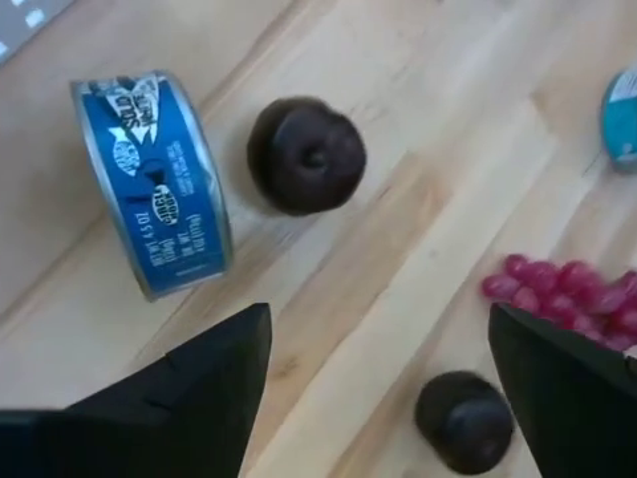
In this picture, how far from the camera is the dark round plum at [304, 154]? about 186 mm
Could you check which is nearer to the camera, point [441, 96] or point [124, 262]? point [124, 262]
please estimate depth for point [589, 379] about 68 mm
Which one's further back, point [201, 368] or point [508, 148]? point [508, 148]
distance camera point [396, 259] about 260 mm
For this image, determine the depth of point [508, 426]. about 241 mm
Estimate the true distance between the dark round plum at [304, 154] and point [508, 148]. about 168 mm
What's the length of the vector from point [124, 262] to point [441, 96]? about 203 mm
